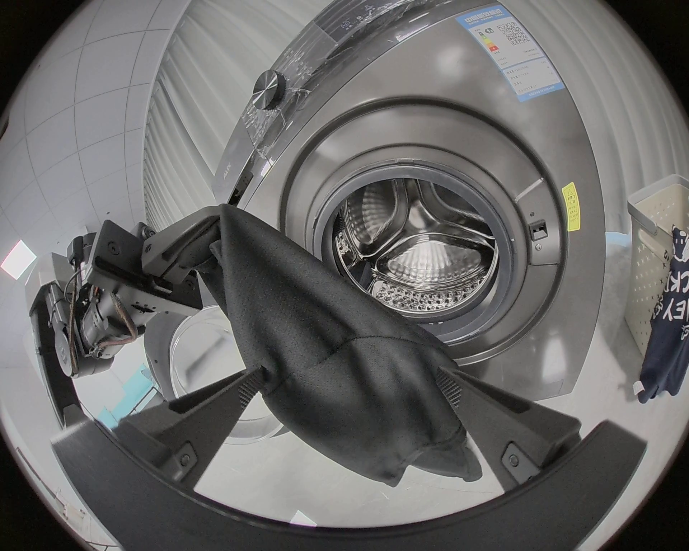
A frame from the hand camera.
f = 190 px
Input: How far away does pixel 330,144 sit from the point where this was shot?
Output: 215 mm
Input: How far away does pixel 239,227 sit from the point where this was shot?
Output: 114 mm
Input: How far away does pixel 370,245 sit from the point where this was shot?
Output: 620 mm
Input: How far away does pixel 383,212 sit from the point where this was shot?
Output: 534 mm
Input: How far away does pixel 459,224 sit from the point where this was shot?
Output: 440 mm
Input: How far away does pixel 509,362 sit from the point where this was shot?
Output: 256 mm
